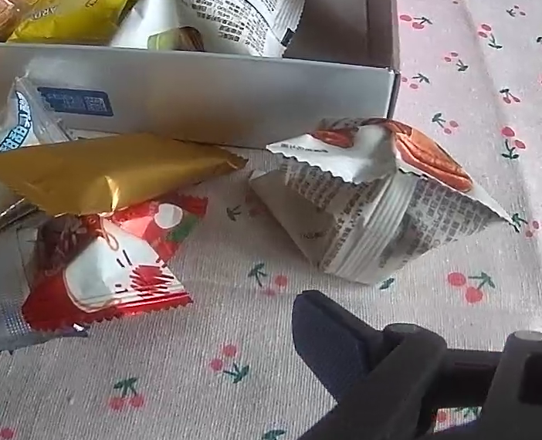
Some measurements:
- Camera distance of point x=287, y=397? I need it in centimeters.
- 17.3 cm
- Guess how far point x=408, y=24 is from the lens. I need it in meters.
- 0.290 m
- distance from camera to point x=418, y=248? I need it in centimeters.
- 16.1 cm
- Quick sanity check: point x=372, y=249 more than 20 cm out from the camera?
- No
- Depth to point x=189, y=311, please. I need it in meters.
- 0.188 m
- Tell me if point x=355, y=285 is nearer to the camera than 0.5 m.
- Yes
